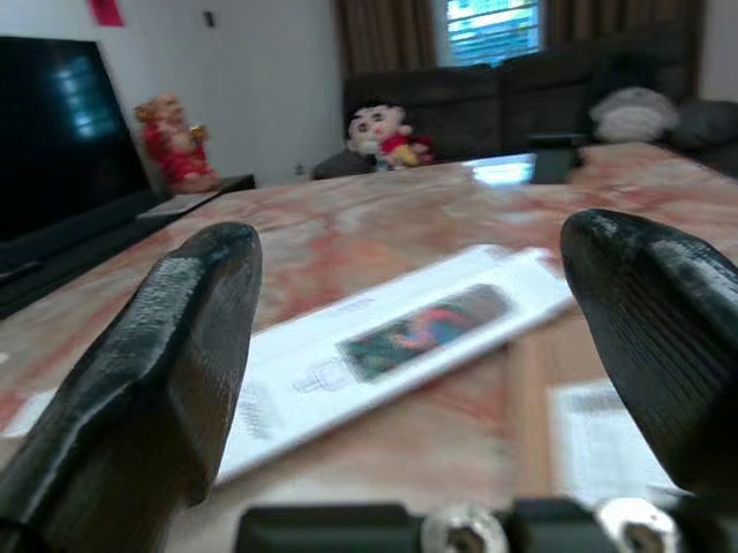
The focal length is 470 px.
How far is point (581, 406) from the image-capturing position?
0.800 ft

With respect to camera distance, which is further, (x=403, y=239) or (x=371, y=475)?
(x=403, y=239)

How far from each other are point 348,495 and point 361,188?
68.4 centimetres

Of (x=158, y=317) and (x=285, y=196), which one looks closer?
(x=158, y=317)

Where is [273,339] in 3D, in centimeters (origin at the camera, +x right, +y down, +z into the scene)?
(-6.4, 4.7, 32.8)

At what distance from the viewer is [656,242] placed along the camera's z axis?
7.1 centimetres

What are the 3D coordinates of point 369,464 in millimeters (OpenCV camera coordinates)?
(3, 102, 246)

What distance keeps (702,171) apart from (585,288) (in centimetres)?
67.5

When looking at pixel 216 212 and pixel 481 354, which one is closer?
pixel 481 354

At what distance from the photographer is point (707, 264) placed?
65mm

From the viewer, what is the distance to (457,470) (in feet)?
0.759

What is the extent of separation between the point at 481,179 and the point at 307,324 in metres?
0.529

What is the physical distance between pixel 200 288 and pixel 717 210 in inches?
22.71

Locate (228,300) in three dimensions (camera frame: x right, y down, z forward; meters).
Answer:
(-0.022, 0.005, 0.076)

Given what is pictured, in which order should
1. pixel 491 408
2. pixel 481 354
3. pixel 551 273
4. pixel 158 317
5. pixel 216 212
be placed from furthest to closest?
pixel 216 212 → pixel 551 273 → pixel 481 354 → pixel 491 408 → pixel 158 317

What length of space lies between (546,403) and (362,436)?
10.3cm

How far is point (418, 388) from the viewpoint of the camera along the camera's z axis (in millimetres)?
295

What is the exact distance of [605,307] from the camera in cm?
8.2

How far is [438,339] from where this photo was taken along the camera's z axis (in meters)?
0.312

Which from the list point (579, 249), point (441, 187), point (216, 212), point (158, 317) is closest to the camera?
point (158, 317)

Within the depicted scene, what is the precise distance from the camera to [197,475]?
0.223 ft

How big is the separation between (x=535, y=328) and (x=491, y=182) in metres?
0.461

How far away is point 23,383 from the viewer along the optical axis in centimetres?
39.9
